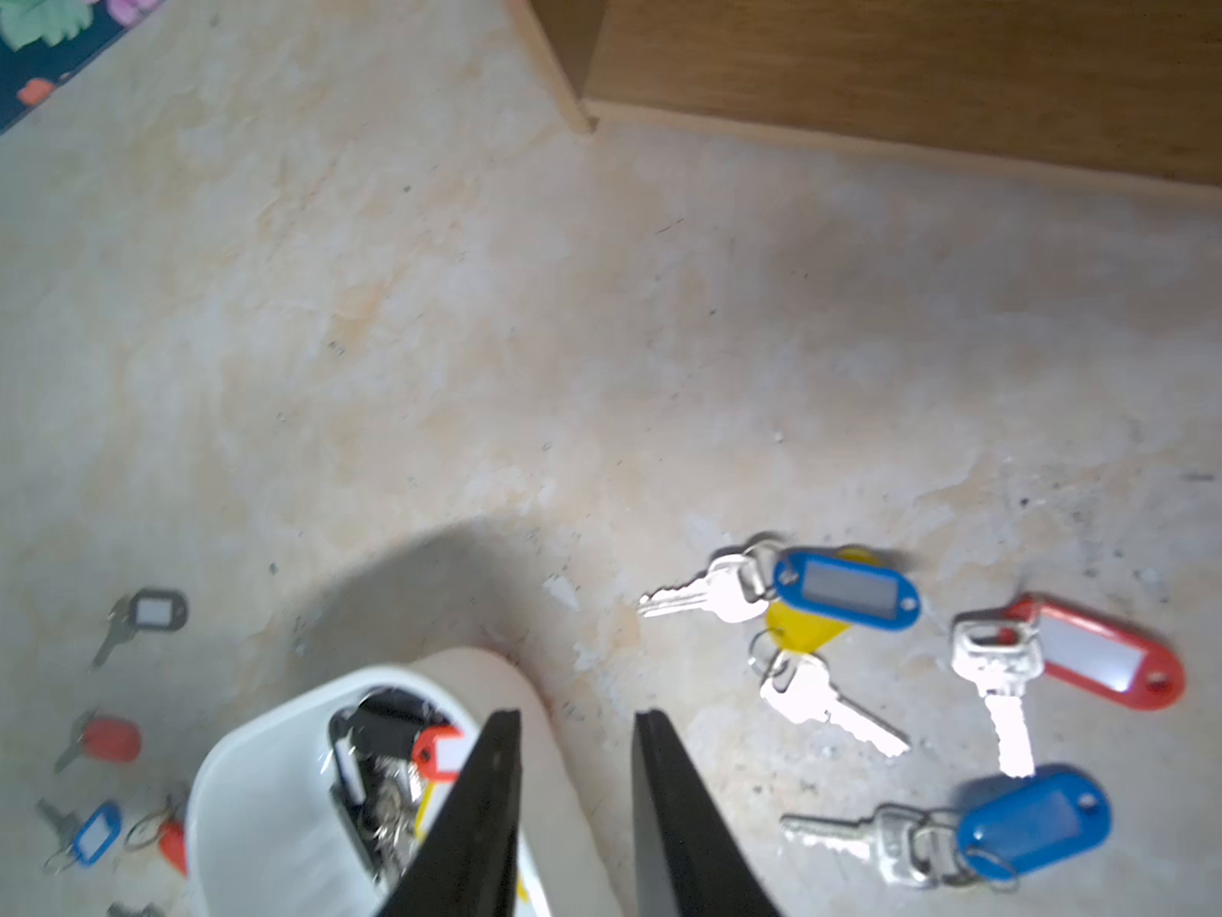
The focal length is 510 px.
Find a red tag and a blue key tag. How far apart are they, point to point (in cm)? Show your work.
Red tag: at (1101, 657), depth ≈ 17.0 cm
Blue key tag: at (1045, 823), depth ≈ 17.2 cm
Difference in the image plane ≈ 5.5 cm
Depth difference = 17.2 - 17.0 = 0.2 cm
Distance = sqrt(difference in the image plane^2 + depth difference^2) = sqrt(5.5^2 + 0.2^2) = 5.5 cm
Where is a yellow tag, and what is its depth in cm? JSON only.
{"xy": [801, 632], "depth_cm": 19.9}
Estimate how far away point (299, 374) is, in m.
0.292
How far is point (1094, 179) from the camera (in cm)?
16.2
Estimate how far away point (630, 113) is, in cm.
20.8
